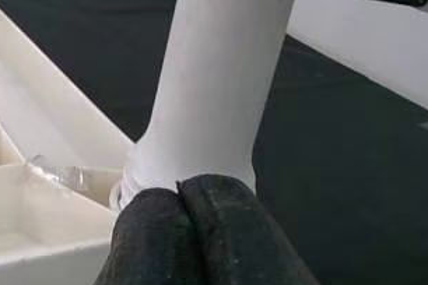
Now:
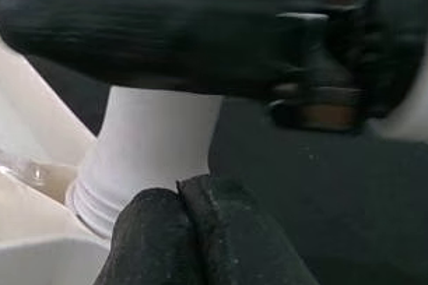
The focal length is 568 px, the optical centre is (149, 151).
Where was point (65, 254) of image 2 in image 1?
hidden
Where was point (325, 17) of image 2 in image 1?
moved
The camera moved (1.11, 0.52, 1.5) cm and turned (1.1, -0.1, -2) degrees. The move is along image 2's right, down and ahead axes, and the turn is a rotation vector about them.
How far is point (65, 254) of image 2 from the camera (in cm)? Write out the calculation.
Same point in image 1: hidden, so can't triangulate
Depth by eye ≈ 17.2 cm
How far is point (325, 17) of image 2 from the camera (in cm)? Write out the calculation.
Same point in image 1: it moved, so can't triangulate
Depth by eye ≈ 13.2 cm
